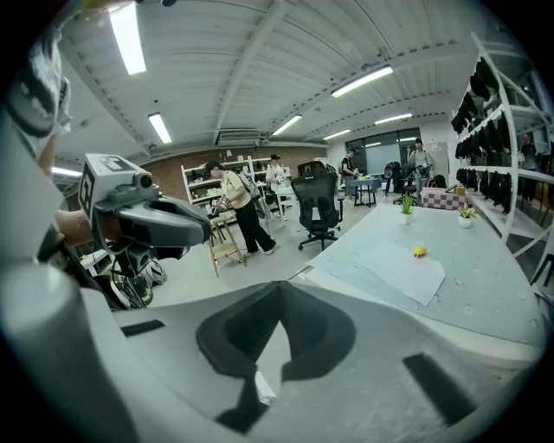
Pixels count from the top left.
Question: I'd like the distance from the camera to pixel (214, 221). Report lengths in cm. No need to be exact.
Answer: 146 centimetres

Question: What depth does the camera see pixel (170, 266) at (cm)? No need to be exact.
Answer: 193 centimetres

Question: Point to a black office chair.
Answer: (316, 203)

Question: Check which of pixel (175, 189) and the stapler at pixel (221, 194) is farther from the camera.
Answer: Not visible

